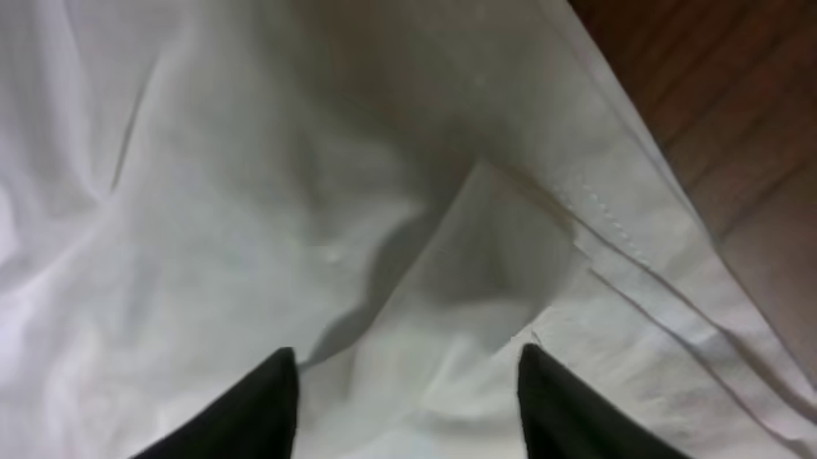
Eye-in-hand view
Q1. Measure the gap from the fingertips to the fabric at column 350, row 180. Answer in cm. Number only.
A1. 5.1

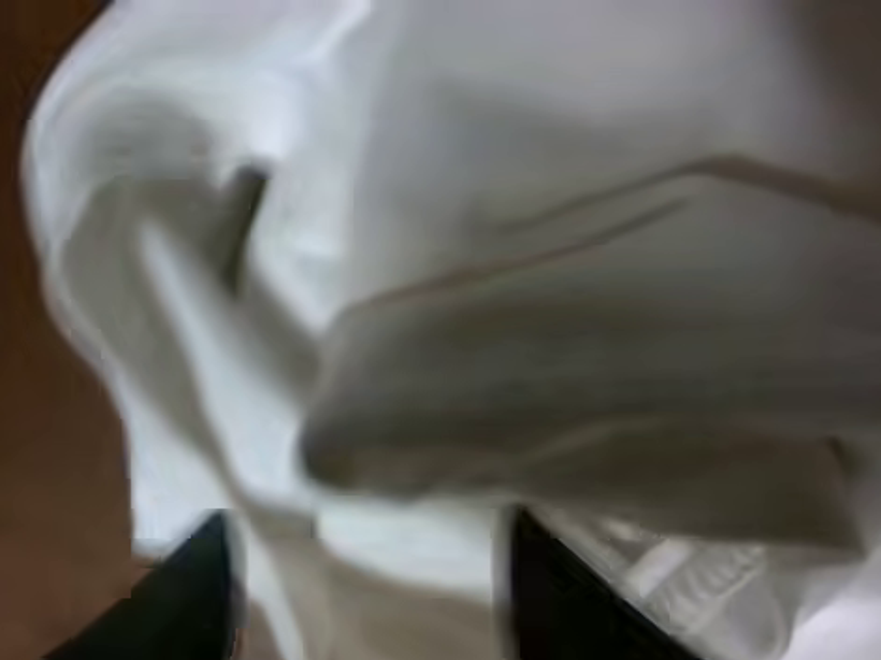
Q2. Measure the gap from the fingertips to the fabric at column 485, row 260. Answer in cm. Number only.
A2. 9.4

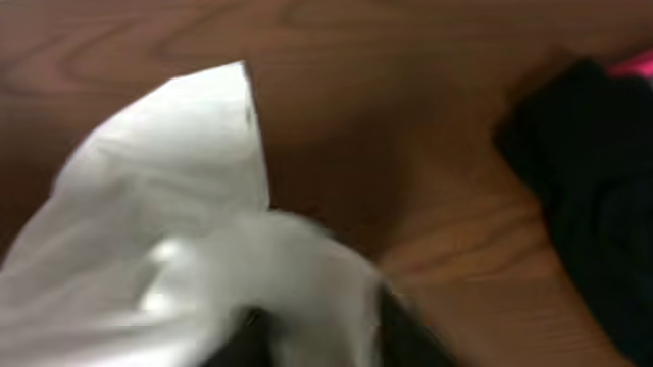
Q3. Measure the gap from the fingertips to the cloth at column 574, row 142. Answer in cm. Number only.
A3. 22.9

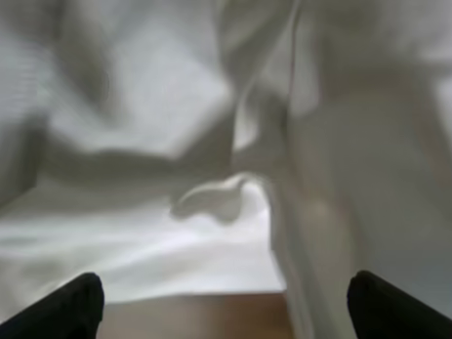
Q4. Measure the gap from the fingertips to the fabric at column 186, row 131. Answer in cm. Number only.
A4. 7.3

